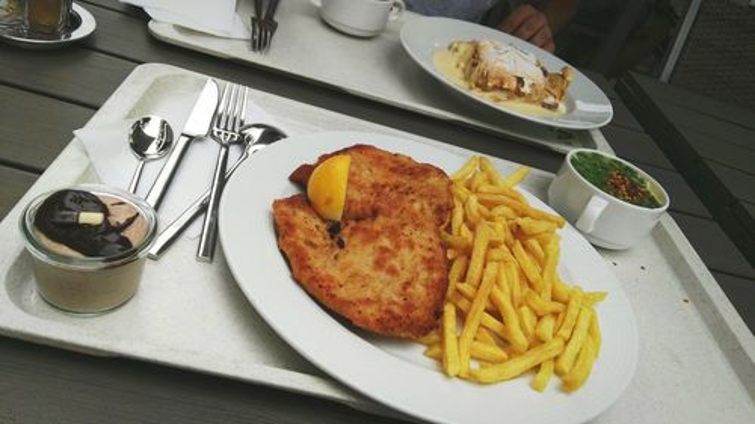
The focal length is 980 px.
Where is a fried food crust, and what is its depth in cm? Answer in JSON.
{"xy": [373, 243], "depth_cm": 72.5}
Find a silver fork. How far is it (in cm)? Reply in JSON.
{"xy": [224, 139], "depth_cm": 83.9}
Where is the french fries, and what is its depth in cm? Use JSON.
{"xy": [509, 288], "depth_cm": 74.0}
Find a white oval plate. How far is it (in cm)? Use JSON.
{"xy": [450, 30], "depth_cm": 117.3}
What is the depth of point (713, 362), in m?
0.82
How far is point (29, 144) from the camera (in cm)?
78.0
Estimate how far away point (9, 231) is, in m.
0.69
